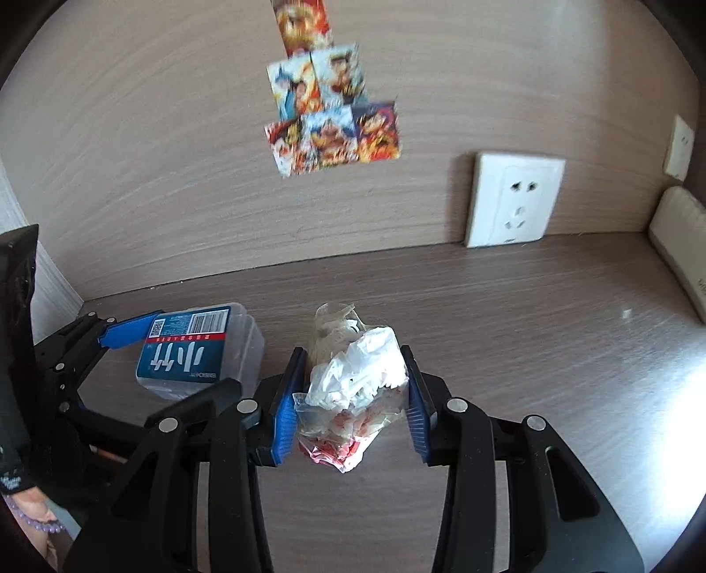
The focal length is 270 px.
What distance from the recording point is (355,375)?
0.269 ft

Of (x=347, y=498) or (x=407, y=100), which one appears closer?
(x=347, y=498)

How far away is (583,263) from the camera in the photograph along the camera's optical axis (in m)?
0.185

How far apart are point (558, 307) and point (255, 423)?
0.207 metres

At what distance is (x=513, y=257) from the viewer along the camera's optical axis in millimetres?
201

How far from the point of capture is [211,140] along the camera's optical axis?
0.145 metres

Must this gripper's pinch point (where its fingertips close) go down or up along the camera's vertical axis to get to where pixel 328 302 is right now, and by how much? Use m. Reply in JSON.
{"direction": "up", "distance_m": 0.027}

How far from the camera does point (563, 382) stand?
0.409ft

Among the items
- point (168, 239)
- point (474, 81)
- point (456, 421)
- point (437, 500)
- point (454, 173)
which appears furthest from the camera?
point (168, 239)

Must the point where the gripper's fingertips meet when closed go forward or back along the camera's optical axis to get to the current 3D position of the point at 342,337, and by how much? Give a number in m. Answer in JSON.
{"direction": "back", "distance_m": 0.032}

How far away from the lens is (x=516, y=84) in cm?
11.7

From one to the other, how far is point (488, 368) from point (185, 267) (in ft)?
0.877

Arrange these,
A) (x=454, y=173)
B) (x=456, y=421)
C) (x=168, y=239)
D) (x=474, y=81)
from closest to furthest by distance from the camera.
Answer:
(x=456, y=421)
(x=474, y=81)
(x=454, y=173)
(x=168, y=239)

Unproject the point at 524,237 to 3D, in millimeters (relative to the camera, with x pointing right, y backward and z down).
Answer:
(155, -206, -47)

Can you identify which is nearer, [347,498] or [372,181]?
[347,498]

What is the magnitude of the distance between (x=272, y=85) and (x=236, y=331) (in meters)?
0.149

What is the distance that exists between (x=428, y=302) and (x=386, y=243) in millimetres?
65

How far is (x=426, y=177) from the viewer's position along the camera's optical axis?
0.581ft

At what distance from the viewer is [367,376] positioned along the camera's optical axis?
0.272 ft

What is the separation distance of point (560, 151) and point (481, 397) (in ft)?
0.652

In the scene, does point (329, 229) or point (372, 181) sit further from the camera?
point (329, 229)

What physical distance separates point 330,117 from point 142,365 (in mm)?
200

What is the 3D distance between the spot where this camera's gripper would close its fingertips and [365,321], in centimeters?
5.5

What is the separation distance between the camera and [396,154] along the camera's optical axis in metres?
0.164

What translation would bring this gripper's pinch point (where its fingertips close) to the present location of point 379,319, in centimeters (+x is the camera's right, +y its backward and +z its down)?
(1.7, -5.2, -1.7)

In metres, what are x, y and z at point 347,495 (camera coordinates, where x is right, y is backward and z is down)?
(-0.003, -0.108, 0.104)

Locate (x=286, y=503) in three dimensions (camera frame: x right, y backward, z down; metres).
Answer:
(-0.034, -0.106, 0.112)
